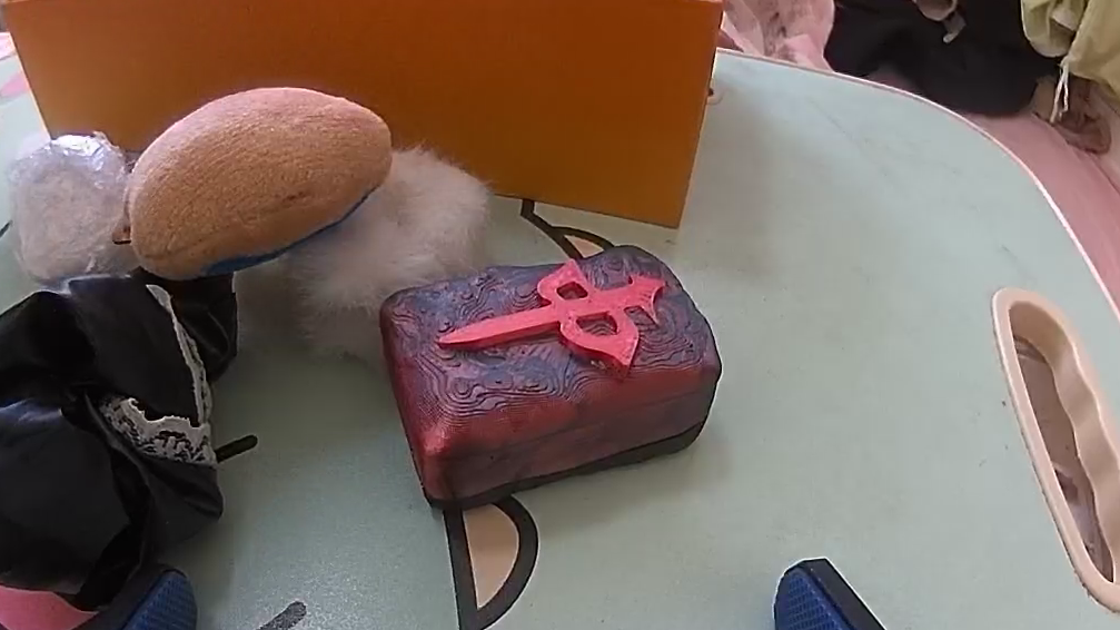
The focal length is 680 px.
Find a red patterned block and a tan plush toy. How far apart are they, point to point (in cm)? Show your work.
Red patterned block: pixel (526, 395), depth ≈ 11.6 cm
Tan plush toy: pixel (260, 169), depth ≈ 11.9 cm
Difference in the image plane ≈ 6.4 cm
Depth difference = 11.9 - 11.6 = 0.3 cm
Distance = sqrt(difference in the image plane^2 + depth difference^2) = sqrt(6.4^2 + 0.3^2) = 6.4 cm
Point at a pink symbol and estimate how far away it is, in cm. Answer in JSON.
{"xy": [570, 301], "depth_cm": 13.1}
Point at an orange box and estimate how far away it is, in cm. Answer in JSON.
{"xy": [532, 33], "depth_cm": 15.2}
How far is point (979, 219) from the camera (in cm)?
19.6
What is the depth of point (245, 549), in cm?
12.7
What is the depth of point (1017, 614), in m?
0.11
